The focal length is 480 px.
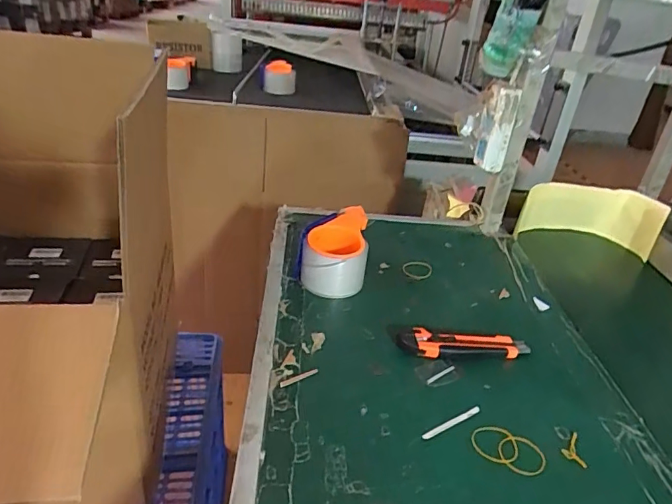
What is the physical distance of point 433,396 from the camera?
20.57 inches

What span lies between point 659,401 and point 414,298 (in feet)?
1.742

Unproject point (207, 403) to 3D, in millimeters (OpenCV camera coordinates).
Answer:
(-250, 295, 939)

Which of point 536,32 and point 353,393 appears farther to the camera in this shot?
point 536,32

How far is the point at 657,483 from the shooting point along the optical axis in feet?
1.486

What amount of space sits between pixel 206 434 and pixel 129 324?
0.418 meters

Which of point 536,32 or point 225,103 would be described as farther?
point 225,103

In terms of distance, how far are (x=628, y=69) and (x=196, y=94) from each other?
3.473ft

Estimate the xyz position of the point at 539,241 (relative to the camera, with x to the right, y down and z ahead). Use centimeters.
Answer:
(39.2, -2.0, 93.1)

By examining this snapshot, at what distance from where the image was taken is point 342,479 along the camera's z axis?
425mm

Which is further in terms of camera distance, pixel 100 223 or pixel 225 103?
pixel 225 103

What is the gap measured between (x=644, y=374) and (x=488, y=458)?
57.5 cm

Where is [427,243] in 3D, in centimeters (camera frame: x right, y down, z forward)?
(15.8, -1.4, 83.6)

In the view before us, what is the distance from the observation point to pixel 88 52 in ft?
2.278

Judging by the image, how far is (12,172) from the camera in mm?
865

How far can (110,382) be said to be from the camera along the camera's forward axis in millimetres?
604

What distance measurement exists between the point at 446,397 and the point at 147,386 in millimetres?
379

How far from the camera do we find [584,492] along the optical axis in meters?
0.440

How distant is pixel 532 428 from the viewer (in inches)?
19.46

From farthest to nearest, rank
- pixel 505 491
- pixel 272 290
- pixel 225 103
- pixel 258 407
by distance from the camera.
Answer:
pixel 225 103, pixel 272 290, pixel 258 407, pixel 505 491

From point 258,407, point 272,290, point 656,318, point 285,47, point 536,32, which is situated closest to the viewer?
point 258,407

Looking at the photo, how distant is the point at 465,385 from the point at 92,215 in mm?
711

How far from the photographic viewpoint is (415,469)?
0.442m
